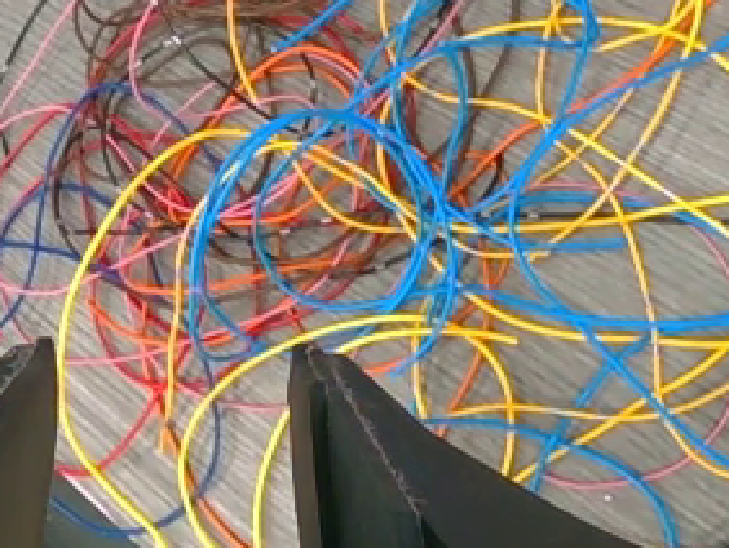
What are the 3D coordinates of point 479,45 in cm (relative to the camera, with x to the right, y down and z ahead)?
(3.4, -7.0, 31.6)

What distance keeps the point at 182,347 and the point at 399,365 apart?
7.4cm

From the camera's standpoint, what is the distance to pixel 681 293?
0.298 m

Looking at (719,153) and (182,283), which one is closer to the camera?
(719,153)

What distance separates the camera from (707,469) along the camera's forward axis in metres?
0.291

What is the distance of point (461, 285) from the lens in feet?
0.992

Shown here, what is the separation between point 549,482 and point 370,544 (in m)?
0.212

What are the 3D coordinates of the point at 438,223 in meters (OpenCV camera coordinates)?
(0.020, -0.015, 0.300)

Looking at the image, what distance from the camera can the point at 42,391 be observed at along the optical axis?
12.8 cm

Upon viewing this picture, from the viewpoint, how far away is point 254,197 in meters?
0.328

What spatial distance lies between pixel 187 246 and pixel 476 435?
111 mm

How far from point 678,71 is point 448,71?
0.215 feet

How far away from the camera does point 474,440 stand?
308 millimetres

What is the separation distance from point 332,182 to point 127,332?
88 mm

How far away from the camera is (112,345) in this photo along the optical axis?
1.143 ft

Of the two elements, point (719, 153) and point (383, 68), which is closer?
point (719, 153)

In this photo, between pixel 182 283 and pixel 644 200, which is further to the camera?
pixel 182 283

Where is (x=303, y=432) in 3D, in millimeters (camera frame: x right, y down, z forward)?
(-9, 22, 144)

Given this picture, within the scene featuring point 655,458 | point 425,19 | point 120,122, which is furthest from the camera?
point 120,122

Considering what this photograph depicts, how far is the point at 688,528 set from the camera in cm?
29.2

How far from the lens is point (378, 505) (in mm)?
95

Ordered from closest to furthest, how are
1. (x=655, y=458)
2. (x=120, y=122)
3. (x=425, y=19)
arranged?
(x=655, y=458) < (x=425, y=19) < (x=120, y=122)

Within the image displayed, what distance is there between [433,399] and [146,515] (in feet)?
0.352
